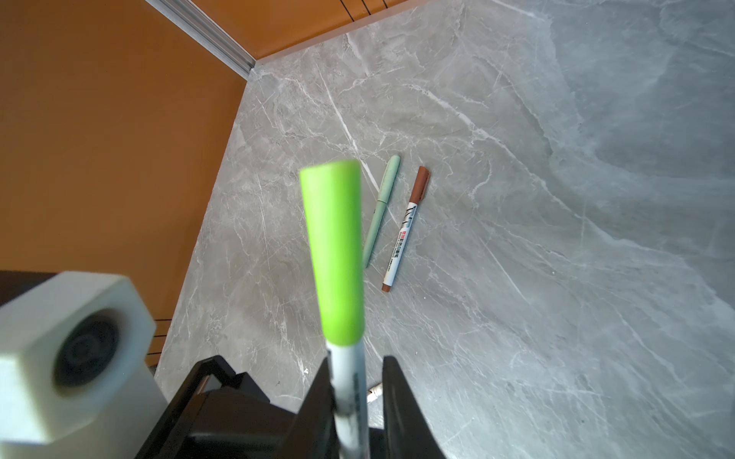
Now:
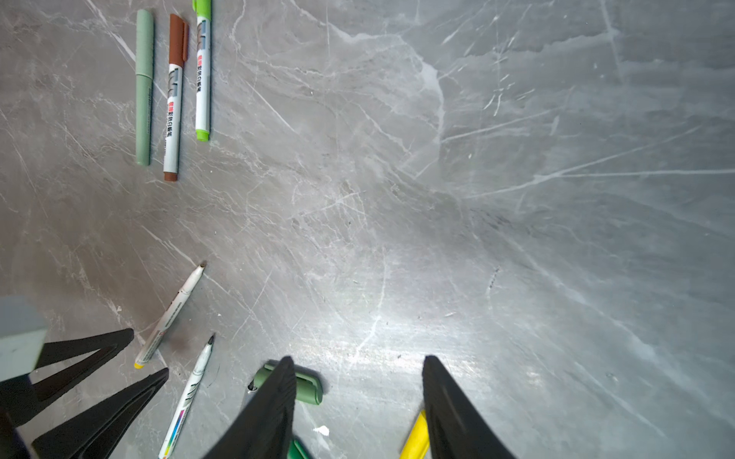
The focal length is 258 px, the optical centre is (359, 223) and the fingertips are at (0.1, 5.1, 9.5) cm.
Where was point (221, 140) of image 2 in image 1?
[440, 276]
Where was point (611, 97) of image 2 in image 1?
out of view
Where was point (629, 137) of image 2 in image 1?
out of view
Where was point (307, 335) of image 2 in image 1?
out of view
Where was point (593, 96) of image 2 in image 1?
out of view
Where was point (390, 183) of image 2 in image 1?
[649, 405]
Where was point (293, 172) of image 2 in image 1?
[516, 337]
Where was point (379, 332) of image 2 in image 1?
out of view
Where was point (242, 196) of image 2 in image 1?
[453, 334]
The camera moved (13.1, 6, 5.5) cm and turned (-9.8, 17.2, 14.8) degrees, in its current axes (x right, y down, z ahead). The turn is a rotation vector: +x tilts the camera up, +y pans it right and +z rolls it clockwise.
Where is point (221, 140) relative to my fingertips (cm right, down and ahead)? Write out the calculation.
In image 1: (440, 276)
Lens distortion: small
Without the rotation = (440, 276) rotated by (9.8, -17.2, -14.8) degrees = (365, 219)
Disparity in x = 365 − 221 = 144 px
Pixels from centre = 365 − 359 = 6 px
Depth = (focal length × move right − pixels from centre × move ahead) ÷ disparity = (258 × 13.1 − 6 × 5.5) ÷ 144 = (3379.8 − 33) ÷ 144 = 3346.8 ÷ 144 = 23.2 cm
Right of the camera ≈ -12.4 cm
Down from the camera ≈ -7.0 cm
Offset = (right, down, depth) − fingertips = (-12.4, -7.0, 23.2) − (0.1, 5.1, 9.5) = (-12.5, -12.1, 13.7) cm
Between the fingers? no
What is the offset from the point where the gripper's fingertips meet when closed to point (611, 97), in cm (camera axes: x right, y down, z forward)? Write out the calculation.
In image 1: out of view, so can't triangulate
Depth ≈ 14.7 cm
Right of the camera ≈ 14.5 cm
Down from the camera ≈ -6.7 cm
Offset = (right, down, depth) − fingertips = (14.5, -6.7, 14.7) − (0.1, 5.1, 9.5) = (14.4, -11.8, 5.2) cm
Between the fingers? no
